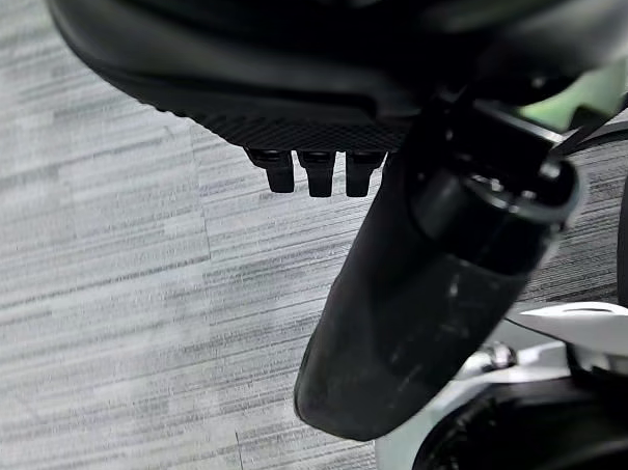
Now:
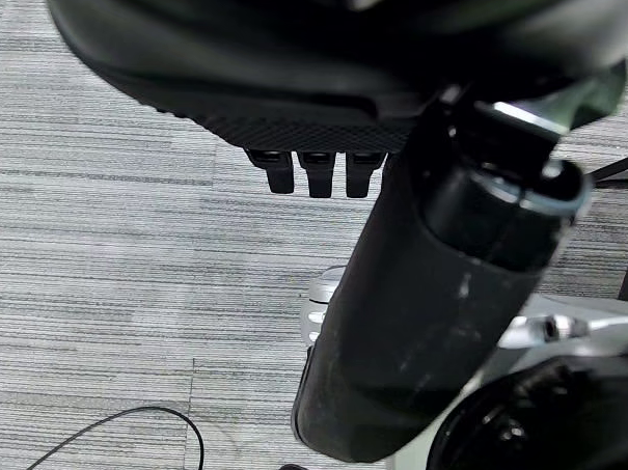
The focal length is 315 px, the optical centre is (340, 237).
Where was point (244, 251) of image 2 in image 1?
[256, 312]
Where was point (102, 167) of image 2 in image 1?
[107, 272]
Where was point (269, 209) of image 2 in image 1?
[268, 265]
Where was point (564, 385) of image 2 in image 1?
moved
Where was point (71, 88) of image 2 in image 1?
[63, 209]
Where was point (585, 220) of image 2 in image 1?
hidden
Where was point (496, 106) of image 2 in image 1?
moved
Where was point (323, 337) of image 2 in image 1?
moved
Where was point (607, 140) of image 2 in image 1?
hidden
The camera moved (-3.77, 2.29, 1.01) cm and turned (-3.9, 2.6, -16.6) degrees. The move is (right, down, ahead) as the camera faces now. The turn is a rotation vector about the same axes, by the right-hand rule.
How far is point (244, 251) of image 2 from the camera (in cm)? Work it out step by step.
In image 1: (256, 312)
Lens distortion: small
Corrected for the turn = (256, 312) rotated by (3.9, -2.6, 16.6) degrees = (227, 262)
Shift in x = 227 - 244 = -17 px
Pixels from centre = 227 - 340 = -113 px
Depth = (focal length * move right - pixels from centre * move ahead) / shift = (315 * (-3.77) - (-113) * 1.01) / (-17) = (-1187.55 - (-114.13)) / (-17) = -1073.42 / (-17) = 63.1 cm
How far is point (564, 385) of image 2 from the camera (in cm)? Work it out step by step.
In image 1: it moved, so can't triangulate
Depth by eye ~ 10.6 cm
